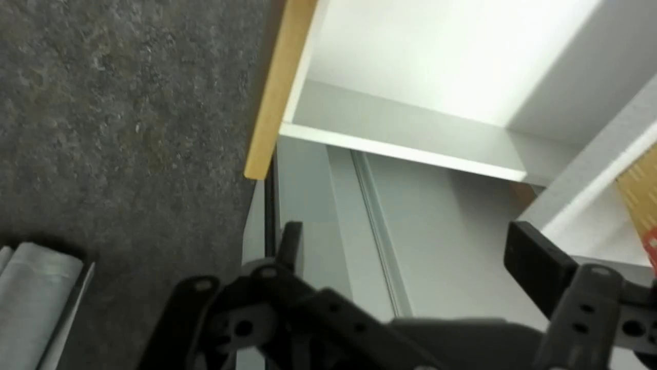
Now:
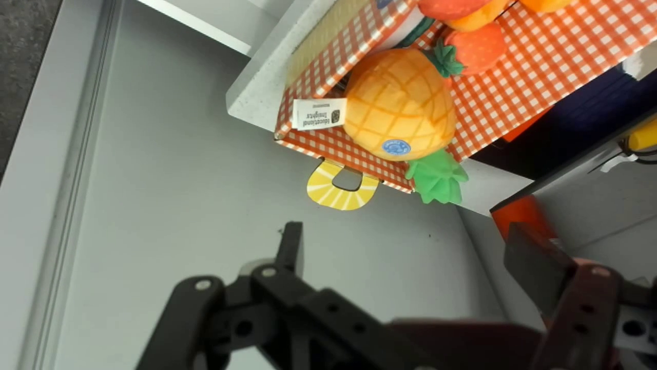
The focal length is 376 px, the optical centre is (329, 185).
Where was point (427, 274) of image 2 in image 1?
out of view
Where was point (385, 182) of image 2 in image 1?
out of view
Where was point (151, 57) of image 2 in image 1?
[405, 199]
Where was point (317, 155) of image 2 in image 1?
out of view
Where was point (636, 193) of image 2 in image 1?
out of view
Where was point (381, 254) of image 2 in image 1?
out of view
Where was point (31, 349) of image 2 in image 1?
out of view
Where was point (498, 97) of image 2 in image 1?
out of view
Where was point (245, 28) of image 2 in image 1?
[511, 157]
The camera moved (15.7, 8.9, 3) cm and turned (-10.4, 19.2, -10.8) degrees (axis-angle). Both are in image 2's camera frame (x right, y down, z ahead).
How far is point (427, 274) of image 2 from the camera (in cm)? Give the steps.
Match in image 1: out of view, so can't triangulate
Depth ~ 60.4 cm
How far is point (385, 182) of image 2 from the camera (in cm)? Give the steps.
Match in image 1: out of view, so can't triangulate
Depth ~ 35.1 cm
